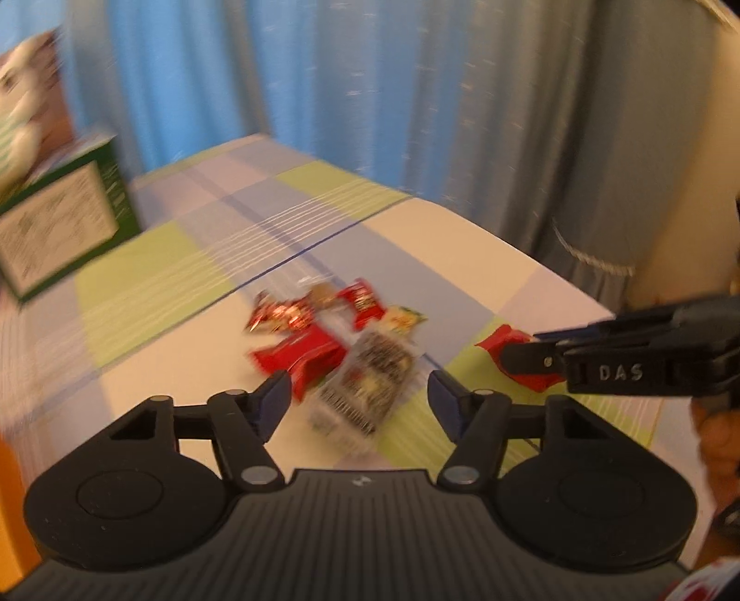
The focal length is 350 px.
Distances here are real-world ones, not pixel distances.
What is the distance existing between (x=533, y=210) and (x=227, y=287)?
46.88 inches

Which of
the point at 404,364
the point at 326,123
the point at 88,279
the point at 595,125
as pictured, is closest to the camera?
the point at 404,364

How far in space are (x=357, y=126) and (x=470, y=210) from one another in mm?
518

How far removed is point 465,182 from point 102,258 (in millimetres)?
980

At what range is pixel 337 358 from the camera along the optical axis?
225 millimetres

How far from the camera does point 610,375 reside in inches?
4.25

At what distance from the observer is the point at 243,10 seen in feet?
1.38

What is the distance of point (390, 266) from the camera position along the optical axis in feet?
1.03

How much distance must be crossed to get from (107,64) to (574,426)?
69.8 cm

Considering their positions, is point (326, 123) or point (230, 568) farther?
point (326, 123)

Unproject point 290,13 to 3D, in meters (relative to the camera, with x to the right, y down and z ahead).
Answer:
(-0.142, -0.559, 0.512)

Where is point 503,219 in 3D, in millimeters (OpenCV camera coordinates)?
(469, -241, 1055)

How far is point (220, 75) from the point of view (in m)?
0.54

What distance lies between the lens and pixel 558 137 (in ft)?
3.09

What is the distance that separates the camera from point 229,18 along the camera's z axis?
0.43 m

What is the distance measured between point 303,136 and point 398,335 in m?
0.66

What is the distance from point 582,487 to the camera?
49mm

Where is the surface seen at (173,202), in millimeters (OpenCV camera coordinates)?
(-256, -123, 411)

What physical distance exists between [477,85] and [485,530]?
1.00 m

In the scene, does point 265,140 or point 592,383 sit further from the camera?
point 265,140

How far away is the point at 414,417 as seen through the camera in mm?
209

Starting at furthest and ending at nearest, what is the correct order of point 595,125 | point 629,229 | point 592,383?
point 629,229, point 595,125, point 592,383

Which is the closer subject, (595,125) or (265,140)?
(265,140)
